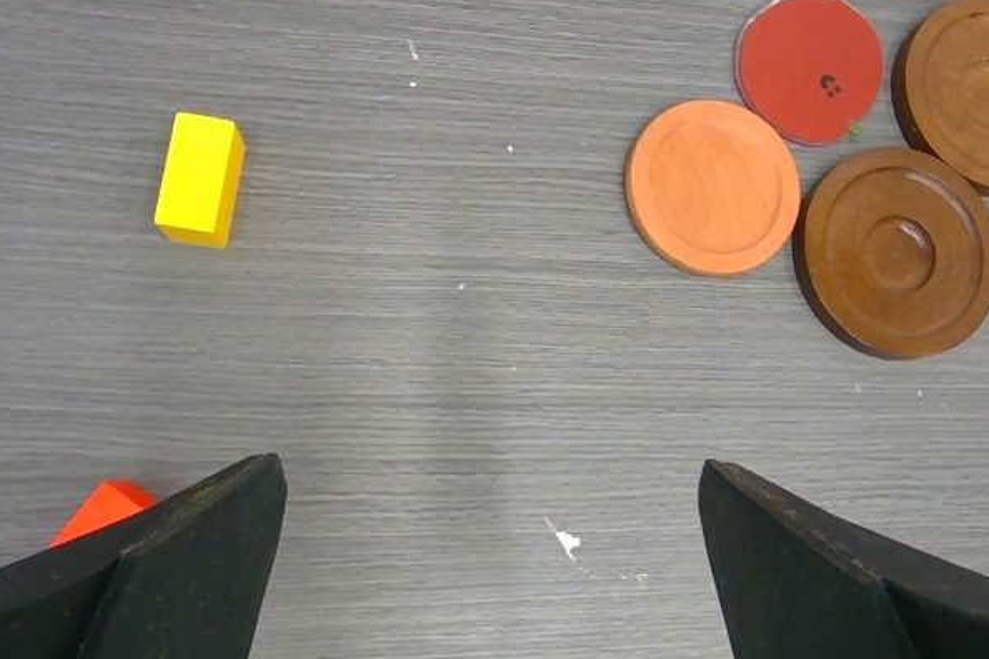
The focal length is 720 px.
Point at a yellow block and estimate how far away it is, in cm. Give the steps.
Location: (200, 180)
Endpoints: (188, 243), (213, 117)
Apparent size = √((213 − 188)² + (243 − 117)²) = 128 px
Physical size ≈ 5.4 cm
Depth = focal length × physical size / apparent size = 720 × 5.4 / 128 = 30.4 cm
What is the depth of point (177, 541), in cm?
10.0
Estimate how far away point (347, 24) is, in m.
0.344
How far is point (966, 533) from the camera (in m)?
0.359
